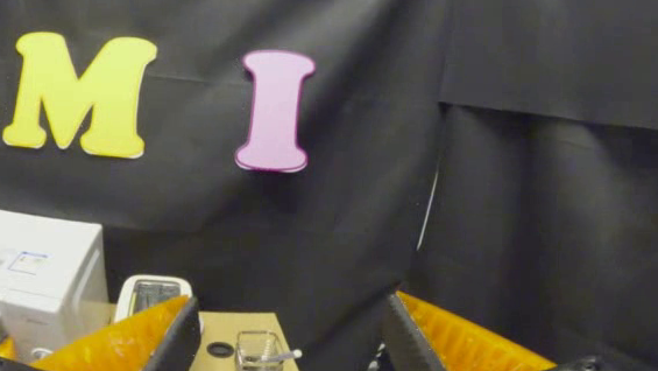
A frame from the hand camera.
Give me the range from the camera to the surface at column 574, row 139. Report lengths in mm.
About 601 mm
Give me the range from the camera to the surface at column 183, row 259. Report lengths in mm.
About 826 mm
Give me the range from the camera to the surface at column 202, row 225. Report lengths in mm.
About 824 mm
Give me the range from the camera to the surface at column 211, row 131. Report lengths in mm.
About 789 mm
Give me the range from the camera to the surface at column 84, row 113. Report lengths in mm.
About 686 mm
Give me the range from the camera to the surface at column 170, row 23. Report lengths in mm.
About 714 mm
